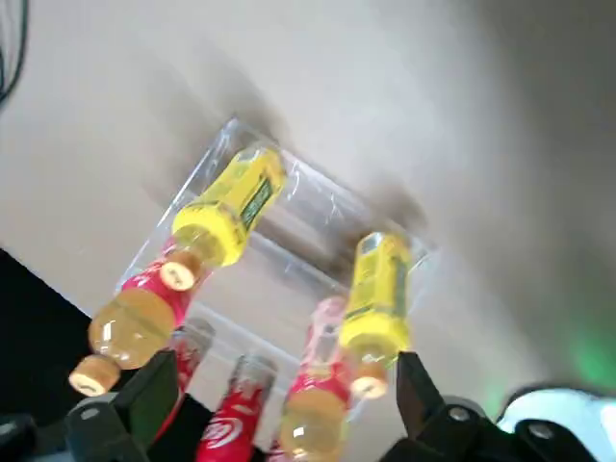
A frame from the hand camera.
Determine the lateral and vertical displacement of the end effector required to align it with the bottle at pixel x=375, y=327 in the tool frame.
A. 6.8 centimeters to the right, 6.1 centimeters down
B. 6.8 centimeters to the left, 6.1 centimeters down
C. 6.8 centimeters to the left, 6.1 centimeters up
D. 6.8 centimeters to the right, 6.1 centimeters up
A
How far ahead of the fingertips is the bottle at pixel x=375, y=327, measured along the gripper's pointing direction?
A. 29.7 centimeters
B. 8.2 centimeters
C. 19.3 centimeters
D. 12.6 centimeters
C
